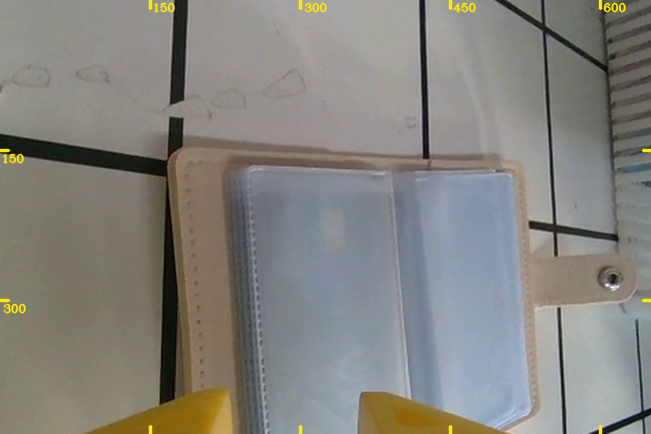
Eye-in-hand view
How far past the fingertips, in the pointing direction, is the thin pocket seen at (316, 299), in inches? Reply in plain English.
The forward offset of the thin pocket seen at (316, 299) from the gripper's fingertips along the tool axis is 1.9 in.
